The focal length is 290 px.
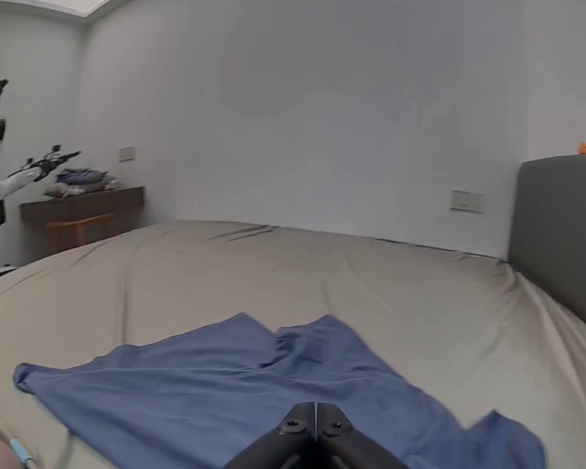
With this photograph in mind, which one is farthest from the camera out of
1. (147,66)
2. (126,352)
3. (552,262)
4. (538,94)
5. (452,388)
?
(147,66)

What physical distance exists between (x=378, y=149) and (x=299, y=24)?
0.845 meters

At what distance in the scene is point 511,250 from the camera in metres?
1.140

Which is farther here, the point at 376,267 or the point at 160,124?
the point at 160,124

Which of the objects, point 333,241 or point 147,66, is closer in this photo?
point 333,241

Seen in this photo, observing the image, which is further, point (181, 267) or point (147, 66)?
point (147, 66)

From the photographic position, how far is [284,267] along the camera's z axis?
95.4 centimetres

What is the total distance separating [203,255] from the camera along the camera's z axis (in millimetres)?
1064

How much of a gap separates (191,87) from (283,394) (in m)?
1.826

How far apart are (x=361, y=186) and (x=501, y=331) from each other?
1.021 meters

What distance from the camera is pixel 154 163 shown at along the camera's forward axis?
183.4 cm

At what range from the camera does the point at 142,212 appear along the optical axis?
6.367 feet

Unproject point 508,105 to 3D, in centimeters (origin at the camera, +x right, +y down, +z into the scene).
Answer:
(102.8, -68.8, 111.0)

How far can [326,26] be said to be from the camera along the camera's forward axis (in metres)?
1.339

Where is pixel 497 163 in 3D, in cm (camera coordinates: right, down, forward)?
(97.5, -38.6, 118.2)

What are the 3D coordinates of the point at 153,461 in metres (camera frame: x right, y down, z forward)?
(-0.168, 0.247, 0.240)

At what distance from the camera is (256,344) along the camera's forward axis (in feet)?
1.665

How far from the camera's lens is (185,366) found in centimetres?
42.7

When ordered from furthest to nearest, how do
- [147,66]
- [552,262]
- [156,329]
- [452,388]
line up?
[147,66]
[552,262]
[156,329]
[452,388]

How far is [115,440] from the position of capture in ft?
0.846

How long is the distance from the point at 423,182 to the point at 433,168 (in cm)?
8.5

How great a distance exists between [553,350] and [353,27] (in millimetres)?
1619

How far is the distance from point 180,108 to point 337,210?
1178mm
